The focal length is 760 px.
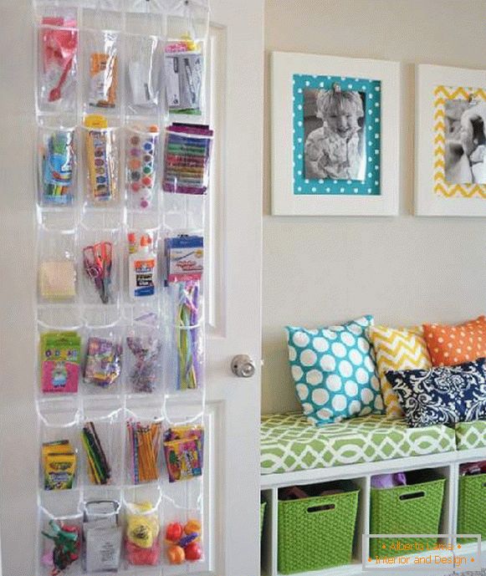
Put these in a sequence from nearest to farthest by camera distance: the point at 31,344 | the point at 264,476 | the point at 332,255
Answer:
1. the point at 31,344
2. the point at 264,476
3. the point at 332,255

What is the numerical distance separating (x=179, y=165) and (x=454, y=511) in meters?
1.72

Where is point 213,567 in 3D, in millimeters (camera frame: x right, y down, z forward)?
(-88, 836, 2275)

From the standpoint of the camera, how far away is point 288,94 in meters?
2.96

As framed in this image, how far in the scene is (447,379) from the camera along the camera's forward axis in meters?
2.88

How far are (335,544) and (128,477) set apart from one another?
923 millimetres

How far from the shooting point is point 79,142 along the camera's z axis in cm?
201

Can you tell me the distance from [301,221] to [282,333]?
46 cm

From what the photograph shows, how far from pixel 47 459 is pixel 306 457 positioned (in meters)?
0.94

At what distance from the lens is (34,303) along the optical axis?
2.02 m

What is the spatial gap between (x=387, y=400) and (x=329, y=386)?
0.86 feet

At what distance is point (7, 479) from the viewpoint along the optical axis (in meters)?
2.03

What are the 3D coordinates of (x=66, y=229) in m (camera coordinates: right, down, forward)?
(-0.47, -0.16, 2.02)

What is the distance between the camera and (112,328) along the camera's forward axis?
2.07m

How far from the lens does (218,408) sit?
2236 mm

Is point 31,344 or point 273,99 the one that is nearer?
point 31,344

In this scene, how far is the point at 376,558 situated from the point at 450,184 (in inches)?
61.7

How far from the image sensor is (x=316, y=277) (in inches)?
121

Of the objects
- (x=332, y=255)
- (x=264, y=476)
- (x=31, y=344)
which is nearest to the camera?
(x=31, y=344)

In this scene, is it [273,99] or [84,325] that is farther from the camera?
[273,99]

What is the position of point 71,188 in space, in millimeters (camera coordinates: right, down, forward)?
(-453, -263, 2006)

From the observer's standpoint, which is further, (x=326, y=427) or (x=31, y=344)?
(x=326, y=427)

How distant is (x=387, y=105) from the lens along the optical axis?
3.12 meters
